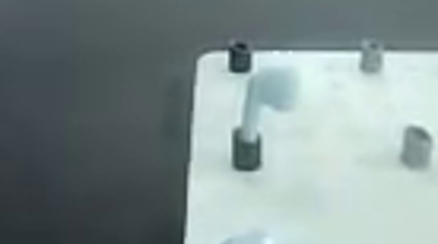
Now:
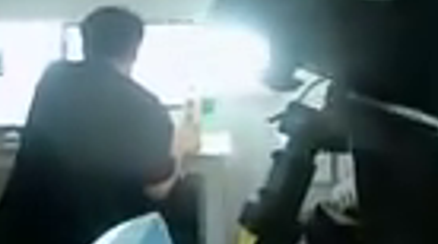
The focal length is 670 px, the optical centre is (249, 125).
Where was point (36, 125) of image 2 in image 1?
out of view
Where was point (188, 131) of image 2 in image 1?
out of view
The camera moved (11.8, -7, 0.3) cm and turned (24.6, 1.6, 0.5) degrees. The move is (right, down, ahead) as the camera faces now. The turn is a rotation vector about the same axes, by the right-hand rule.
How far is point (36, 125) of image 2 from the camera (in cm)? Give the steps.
Match in image 1: out of view, so can't triangulate
Depth: about 183.8 cm
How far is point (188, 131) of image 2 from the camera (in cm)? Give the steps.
Match in image 1: out of view, so can't triangulate
Depth: about 221.1 cm
